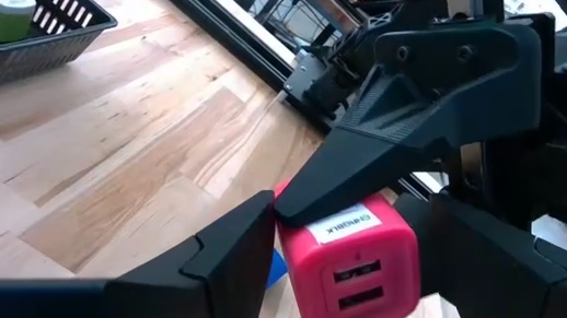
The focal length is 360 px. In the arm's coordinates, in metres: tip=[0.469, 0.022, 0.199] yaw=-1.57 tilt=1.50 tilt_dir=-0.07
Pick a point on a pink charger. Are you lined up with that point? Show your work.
Pink charger: pixel (348, 267)
Spot straight below the gripper: (351, 211)
Error right in the picture: about -0.003 m
Error up in the picture: about -0.025 m
Picture right, in the arm's axes = (cos(yaw), sin(yaw)) = (cos(-1.57), sin(-1.57)) = (0.001, -1.000)
Picture up, in the arm's axes = (-sin(yaw), cos(yaw)) = (1.000, 0.001)
Move = error right * picture right + error up * picture up = -0.003 * (0.001, -1.000) + (-0.025) * (1.000, 0.001) = (-0.025, 0.003) m
New position = tip + move = (0.469, 0.022) + (-0.025, 0.003) = (0.444, 0.025) m
Distance to move = sqrt((-0.025)^2 + 0.003^2) = 0.025 m
Lined up (within 0.02 m)? 0.025 >= 0.02, so no
